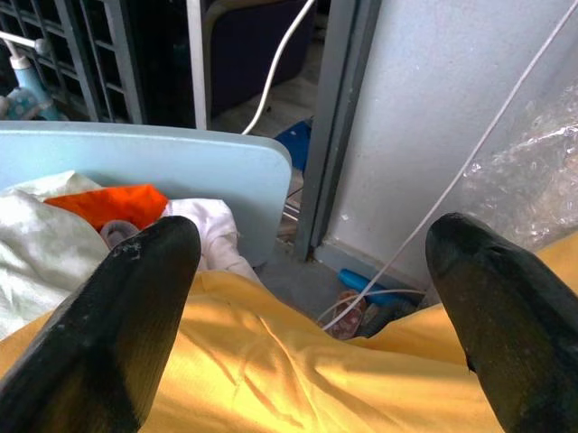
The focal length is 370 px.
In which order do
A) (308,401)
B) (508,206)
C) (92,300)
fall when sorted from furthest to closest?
(508,206)
(308,401)
(92,300)

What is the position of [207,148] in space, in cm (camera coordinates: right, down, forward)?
(-9.3, -7.2, 40.1)

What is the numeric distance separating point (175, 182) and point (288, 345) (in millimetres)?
267

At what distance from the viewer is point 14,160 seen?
385mm

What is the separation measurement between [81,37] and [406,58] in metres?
0.99

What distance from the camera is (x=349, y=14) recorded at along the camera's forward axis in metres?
0.68

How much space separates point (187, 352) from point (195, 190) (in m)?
0.26

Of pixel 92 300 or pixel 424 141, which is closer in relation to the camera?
pixel 92 300

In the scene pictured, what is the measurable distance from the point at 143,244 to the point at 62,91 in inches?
59.85

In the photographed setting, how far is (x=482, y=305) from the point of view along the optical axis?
2.96 inches

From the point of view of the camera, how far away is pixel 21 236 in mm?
266

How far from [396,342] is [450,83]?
61.5 centimetres

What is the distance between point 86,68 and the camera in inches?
46.46

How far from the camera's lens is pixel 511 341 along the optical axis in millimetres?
68

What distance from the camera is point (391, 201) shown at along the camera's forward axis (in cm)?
91.9

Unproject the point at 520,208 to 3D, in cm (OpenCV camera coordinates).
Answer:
(13.4, -0.4, 21.7)

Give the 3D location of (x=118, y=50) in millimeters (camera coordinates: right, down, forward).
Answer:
(-512, -483, 1083)

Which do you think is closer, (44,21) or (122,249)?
(122,249)

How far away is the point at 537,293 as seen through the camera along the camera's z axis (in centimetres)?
6.5

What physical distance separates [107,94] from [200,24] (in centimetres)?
42.7

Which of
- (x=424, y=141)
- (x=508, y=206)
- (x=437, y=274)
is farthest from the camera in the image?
(x=424, y=141)

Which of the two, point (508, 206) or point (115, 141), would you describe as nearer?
point (508, 206)

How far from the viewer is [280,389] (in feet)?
0.61
